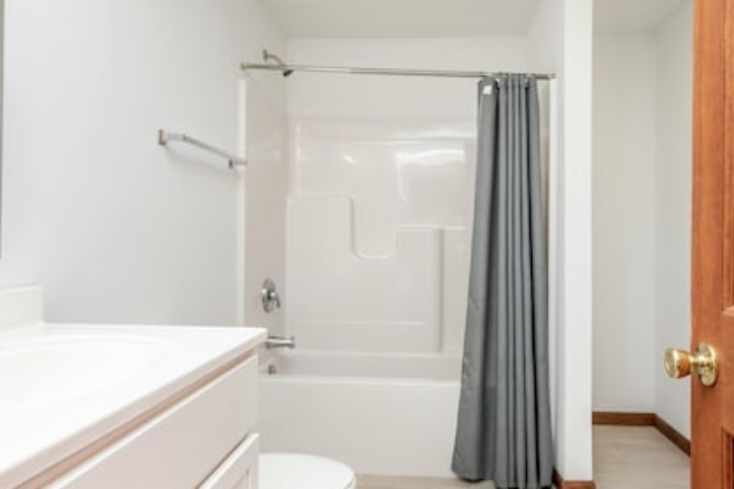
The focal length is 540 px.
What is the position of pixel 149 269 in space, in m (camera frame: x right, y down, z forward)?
(-0.68, 0.08, 1.79)

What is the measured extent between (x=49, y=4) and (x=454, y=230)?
7.85 ft

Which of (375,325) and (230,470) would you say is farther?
(375,325)

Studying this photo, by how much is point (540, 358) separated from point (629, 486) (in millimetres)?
685

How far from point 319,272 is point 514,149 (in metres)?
1.47

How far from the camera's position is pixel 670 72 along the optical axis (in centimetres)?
283

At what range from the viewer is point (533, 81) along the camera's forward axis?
2406 mm

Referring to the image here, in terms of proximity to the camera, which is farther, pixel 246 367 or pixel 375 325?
pixel 375 325

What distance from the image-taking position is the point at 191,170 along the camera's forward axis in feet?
6.78

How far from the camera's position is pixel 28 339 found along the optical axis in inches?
43.5

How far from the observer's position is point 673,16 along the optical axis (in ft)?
9.12

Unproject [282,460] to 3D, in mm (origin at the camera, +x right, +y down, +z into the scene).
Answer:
(-255, 667, 1733)

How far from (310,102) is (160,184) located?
1745 mm

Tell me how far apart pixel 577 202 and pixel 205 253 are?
5.04ft

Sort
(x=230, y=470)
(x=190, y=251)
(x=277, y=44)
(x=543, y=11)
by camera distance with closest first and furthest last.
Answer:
(x=230, y=470) < (x=190, y=251) < (x=543, y=11) < (x=277, y=44)

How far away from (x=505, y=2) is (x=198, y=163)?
5.73ft

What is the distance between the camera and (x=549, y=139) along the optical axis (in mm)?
2530

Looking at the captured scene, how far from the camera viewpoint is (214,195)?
7.49ft

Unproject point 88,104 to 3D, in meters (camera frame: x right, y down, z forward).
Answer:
(-0.72, -0.37, 1.47)

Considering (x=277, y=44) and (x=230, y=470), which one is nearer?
(x=230, y=470)

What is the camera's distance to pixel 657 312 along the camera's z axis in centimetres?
300

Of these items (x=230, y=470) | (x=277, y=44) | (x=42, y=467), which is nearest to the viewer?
(x=42, y=467)

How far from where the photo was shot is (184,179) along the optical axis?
201cm
